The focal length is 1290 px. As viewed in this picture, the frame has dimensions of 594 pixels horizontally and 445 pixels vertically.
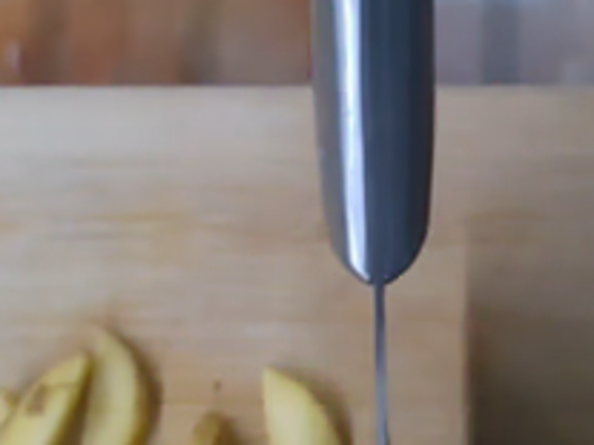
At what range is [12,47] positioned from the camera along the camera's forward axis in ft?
1.147

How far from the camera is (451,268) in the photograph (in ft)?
1.019

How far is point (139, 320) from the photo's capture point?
0.317 m

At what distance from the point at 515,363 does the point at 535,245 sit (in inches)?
1.13

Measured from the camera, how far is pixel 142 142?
32.3cm

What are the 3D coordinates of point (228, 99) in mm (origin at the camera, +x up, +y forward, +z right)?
(31, 322, -17)

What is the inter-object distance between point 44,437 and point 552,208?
130mm

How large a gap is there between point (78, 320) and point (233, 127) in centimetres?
5.9

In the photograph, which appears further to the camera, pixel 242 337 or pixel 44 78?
pixel 44 78

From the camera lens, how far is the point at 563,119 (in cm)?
31.2

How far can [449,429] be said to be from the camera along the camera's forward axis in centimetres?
30.6

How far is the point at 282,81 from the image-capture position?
0.340 m

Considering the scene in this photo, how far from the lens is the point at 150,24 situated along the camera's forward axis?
0.346 metres

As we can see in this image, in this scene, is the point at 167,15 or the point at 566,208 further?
the point at 167,15

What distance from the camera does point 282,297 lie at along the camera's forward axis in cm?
31.4

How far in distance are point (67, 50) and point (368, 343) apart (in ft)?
0.373

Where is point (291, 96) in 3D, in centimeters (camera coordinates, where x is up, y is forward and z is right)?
(3.1, 32.1, -0.1)

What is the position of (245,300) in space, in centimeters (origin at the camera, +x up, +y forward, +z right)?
(-1.9, 31.5, -1.2)

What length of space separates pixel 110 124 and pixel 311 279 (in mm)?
63

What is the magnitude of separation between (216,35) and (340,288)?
79mm
